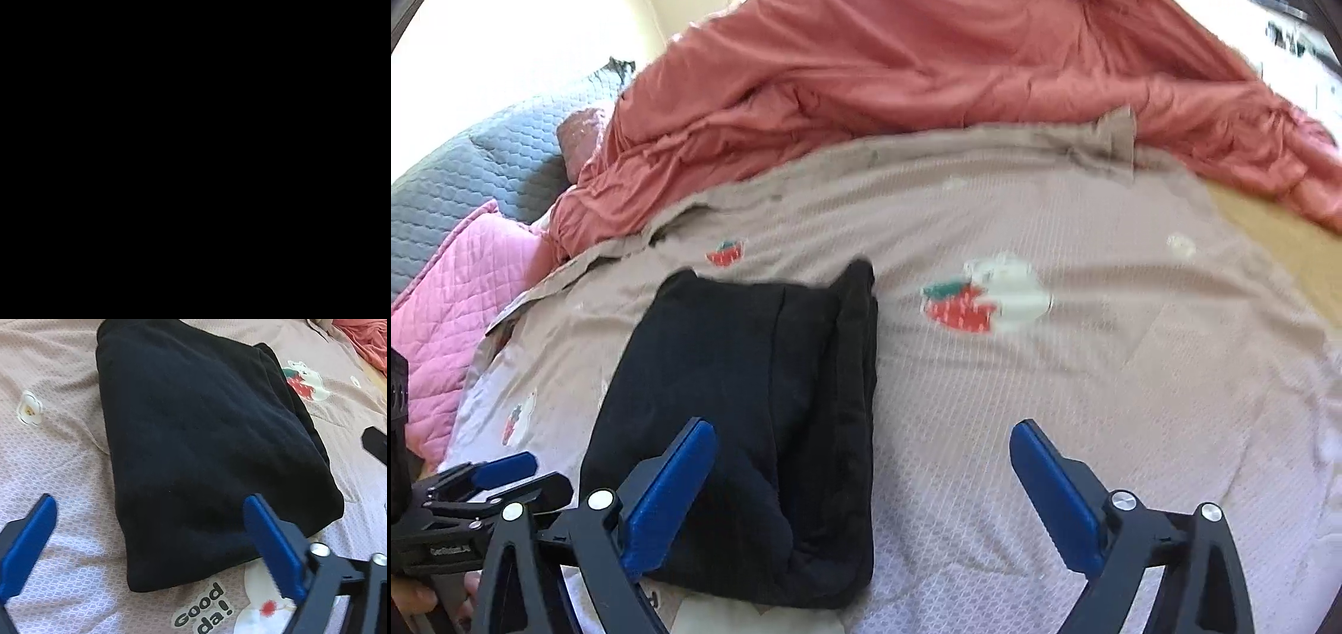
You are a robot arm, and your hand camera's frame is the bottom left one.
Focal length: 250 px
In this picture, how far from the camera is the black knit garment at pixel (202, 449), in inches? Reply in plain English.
The black knit garment at pixel (202, 449) lies at roughly 6 in from the camera.
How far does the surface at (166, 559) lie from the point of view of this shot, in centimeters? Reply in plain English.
Along the camera's viewing axis, the surface at (166, 559) is 14 cm out.
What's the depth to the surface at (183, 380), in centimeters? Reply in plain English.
The distance between the lens and the surface at (183, 380) is 18 cm.
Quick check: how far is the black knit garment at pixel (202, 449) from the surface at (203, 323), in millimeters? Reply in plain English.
The vector from the black knit garment at pixel (202, 449) to the surface at (203, 323) has a length of 259 mm.
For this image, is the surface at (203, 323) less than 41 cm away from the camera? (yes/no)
Yes.
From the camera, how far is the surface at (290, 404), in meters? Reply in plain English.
From the lens, the surface at (290, 404) is about 0.23 m away.
